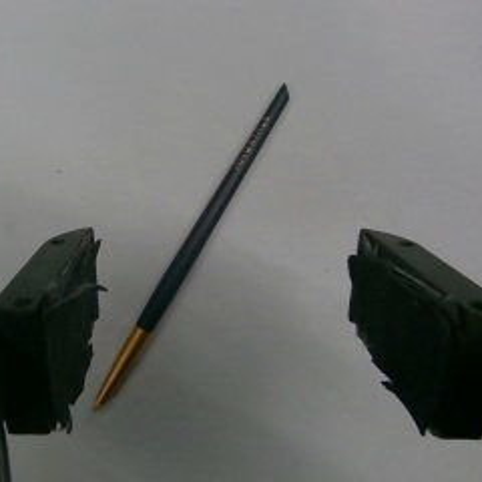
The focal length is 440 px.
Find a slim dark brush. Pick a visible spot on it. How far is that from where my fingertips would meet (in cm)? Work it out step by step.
Where the fingertips would meet: pixel (218, 266), depth ~ 11.2 cm
Slim dark brush: pixel (201, 231), depth ~ 16.8 cm
Forward = object depth - fingertip depth = 16.8 - 11.2 = 5.6 cm
Right of the fingertips ~ -0.2 cm
Down from the fingertips ~ -1.0 cm
Total distance = sqrt(forward**2 + right**2 + down**2) = sqrt(5.6**2 + (-0.2)**2 + (-1.0)**2) = 5.7 cm
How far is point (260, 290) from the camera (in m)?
0.170
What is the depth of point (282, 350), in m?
0.170
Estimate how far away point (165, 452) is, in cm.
17.4
